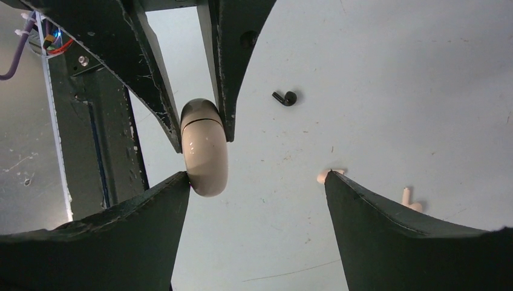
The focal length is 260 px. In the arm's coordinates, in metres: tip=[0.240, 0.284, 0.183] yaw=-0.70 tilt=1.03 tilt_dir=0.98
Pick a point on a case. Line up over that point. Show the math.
Case: at (205, 151)
Where the gripper would land: (283, 179)
Error right in the image ≈ -0.020 m
Error up in the image ≈ 0.012 m
Image right, in the arm's axes = (cos(yaw), sin(yaw)) = (cos(-0.70), sin(-0.70)) = (0.765, -0.644)
Image up, in the arm's axes = (-sin(yaw), cos(yaw)) = (0.644, 0.765)
Move = error right · image right + error up · image up = -0.020 · (0.765, -0.644) + 0.012 · (0.644, 0.765) = (-0.008, 0.022) m
Goal = tip + move = (0.240, 0.284) + (-0.008, 0.022) = (0.232, 0.306) m
Length of the move = √((-0.008)² + 0.022²) = 0.023 m
Already lined up (within 0.02 m)? 0.023 ≥ 0.02, so no
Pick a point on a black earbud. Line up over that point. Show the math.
Black earbud: at (285, 97)
Where the gripper would land: (283, 179)
Error right in the image ≈ 0.005 m
Error up in the image ≈ 0.098 m
Image right, in the arm's axes = (cos(yaw), sin(yaw)) = (cos(-0.70), sin(-0.70)) = (0.765, -0.644)
Image up, in the arm's axes = (-sin(yaw), cos(yaw)) = (0.644, 0.765)
Move = error right · image right + error up · image up = 0.005 · (0.765, -0.644) + 0.098 · (0.644, 0.765) = (0.067, 0.072) m
Goal = tip + move = (0.240, 0.284) + (0.067, 0.072) = (0.307, 0.356) m
Length of the move = √(0.067² + 0.072²) = 0.098 m
Already lined up (within 0.02 m)? 0.098 ≥ 0.02, so no
